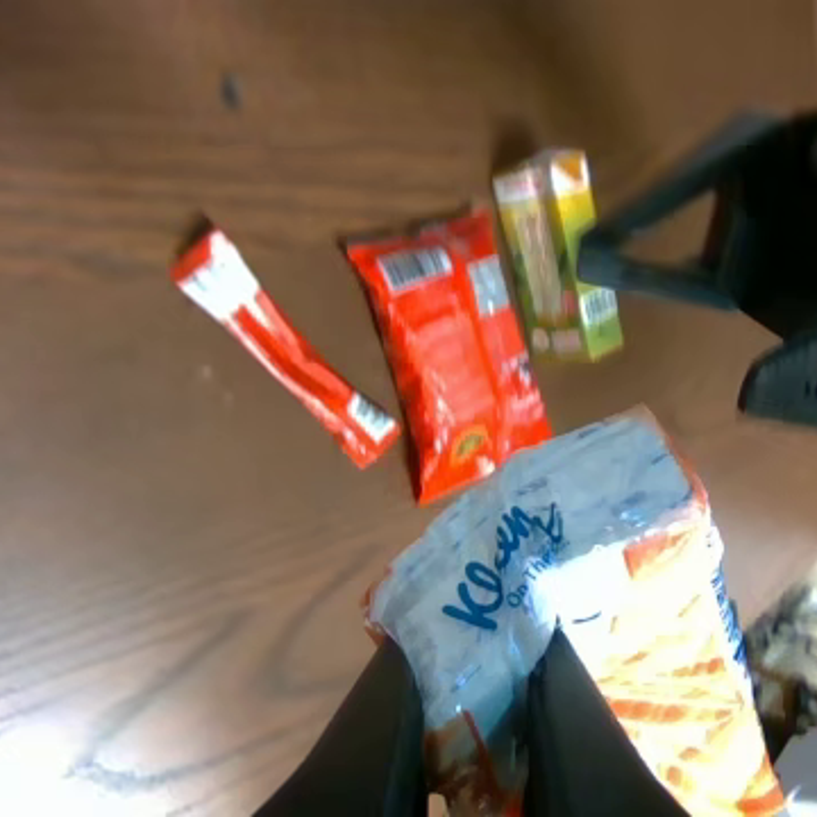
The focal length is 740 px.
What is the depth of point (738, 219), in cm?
24.0
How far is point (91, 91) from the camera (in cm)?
32.9
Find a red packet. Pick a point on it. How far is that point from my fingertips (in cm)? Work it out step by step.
Where the fingertips would meet: pixel (454, 670), depth ≈ 9.5 cm
Red packet: pixel (216, 282), depth ≈ 35.8 cm
Forward = object depth - fingertip depth = 35.8 - 9.5 = 26.3 cm
Right of the fingertips ≈ -11.8 cm
Down from the fingertips ≈ -9.5 cm
Straight-line distance = √(forward² + right² + down²) = √(26.3² + (-11.8)² + (-9.5)²) = 30.4 cm
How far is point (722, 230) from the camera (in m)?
0.244
